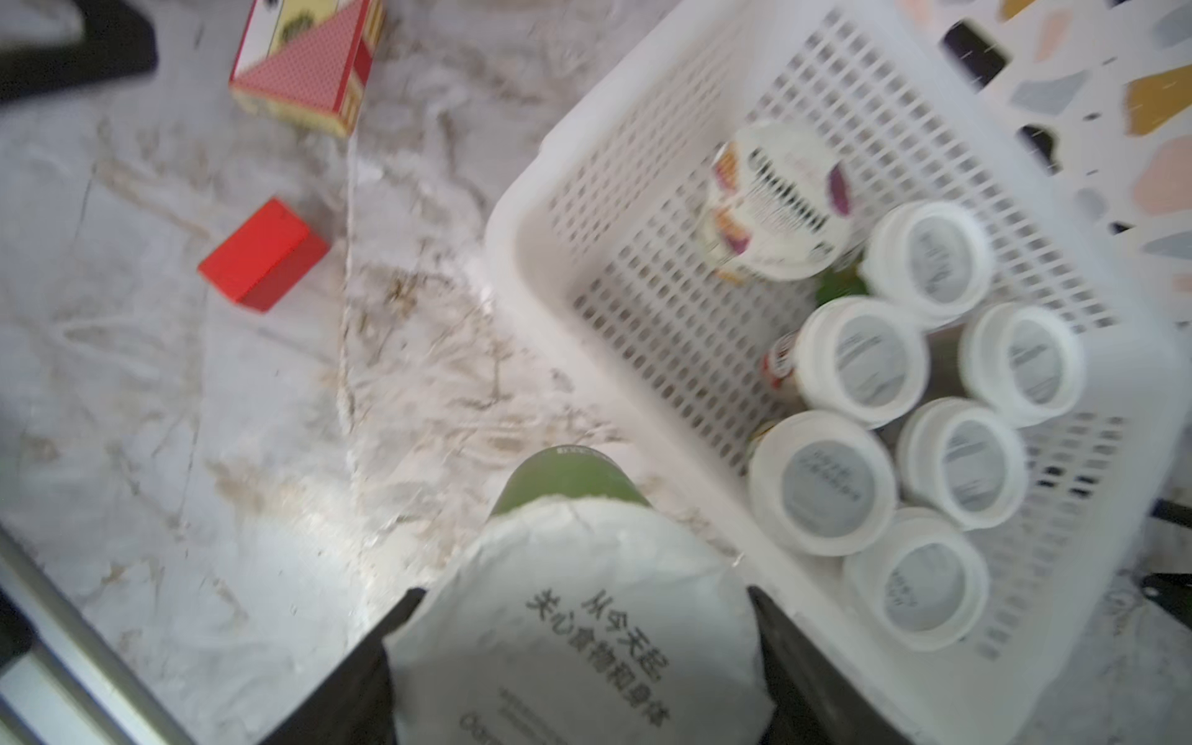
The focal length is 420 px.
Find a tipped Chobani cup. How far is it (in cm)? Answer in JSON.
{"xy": [773, 207], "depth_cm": 25.4}
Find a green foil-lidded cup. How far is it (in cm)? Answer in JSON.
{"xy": [568, 652], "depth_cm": 6.9}
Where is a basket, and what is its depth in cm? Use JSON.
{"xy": [510, 226], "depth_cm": 18.8}
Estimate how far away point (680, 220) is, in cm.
31.0
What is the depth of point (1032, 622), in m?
0.218
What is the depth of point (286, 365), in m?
0.267
